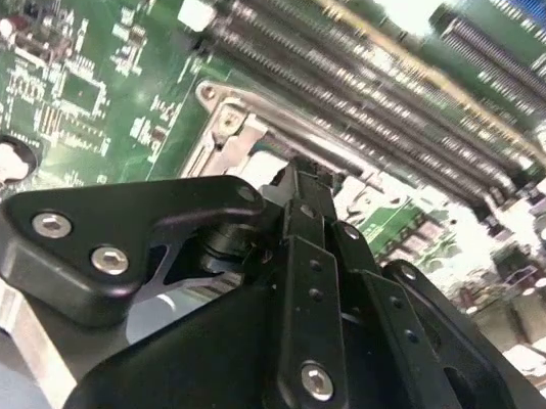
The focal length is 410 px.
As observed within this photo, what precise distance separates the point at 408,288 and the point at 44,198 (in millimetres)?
90

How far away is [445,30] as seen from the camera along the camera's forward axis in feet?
0.432

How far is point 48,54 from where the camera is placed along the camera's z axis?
0.145 meters

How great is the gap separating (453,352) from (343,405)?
1.92 inches

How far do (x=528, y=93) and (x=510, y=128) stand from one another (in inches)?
0.76

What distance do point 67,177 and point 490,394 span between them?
0.189 meters

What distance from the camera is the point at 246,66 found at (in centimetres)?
15.2

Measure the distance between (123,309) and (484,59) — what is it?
13.6 cm

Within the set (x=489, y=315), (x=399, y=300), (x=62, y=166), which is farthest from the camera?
(x=489, y=315)

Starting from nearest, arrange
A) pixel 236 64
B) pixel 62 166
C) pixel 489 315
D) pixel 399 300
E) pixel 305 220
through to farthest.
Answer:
pixel 399 300 < pixel 305 220 < pixel 236 64 < pixel 62 166 < pixel 489 315

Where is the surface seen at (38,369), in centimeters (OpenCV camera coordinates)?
(-3.9, 2.8, 6.7)

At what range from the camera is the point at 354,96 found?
0.156 metres

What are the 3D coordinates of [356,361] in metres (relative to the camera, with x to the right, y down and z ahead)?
(0.016, 0.031, 0.080)

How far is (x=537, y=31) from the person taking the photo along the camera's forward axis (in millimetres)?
138

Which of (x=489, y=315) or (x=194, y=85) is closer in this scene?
(x=194, y=85)

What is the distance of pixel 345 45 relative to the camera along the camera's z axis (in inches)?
5.68

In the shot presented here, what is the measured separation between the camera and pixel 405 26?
0.141m

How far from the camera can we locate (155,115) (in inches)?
6.69

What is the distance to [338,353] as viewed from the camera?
0.070 metres

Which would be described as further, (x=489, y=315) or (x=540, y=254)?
(x=489, y=315)

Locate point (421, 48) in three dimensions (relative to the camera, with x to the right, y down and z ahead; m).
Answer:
(0.053, -0.056, 0.145)

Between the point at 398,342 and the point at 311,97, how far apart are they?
105 millimetres
